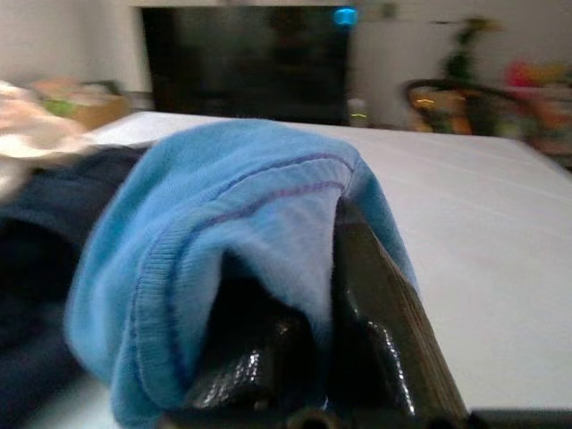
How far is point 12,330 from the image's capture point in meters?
0.187

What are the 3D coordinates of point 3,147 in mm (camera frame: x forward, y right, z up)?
(289, -228, 51)

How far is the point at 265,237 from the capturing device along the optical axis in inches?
2.34

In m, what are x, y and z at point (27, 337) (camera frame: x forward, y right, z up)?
(0.189, -0.136, -0.066)

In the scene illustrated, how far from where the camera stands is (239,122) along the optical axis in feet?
0.334

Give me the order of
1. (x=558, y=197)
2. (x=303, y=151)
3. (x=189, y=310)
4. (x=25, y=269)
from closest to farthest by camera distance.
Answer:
(x=189, y=310)
(x=303, y=151)
(x=25, y=269)
(x=558, y=197)

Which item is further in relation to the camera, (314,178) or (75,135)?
(75,135)

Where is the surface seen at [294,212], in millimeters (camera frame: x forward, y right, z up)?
(66, 1, 0)

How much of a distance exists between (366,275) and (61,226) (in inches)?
8.17

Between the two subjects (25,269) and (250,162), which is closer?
(250,162)

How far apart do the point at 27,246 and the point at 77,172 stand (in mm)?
81

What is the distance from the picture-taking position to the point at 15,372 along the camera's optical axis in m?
0.175

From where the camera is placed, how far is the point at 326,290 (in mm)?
60

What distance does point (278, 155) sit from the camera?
0.255ft

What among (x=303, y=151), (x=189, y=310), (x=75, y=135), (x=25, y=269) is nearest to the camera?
(x=189, y=310)

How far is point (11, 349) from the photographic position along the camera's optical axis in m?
0.182

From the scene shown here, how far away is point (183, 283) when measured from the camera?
56mm

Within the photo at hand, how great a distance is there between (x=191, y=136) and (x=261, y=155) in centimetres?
2.8

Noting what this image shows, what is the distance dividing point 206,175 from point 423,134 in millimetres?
859

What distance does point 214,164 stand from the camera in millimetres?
87

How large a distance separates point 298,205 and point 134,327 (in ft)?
0.114

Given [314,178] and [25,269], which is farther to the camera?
[25,269]
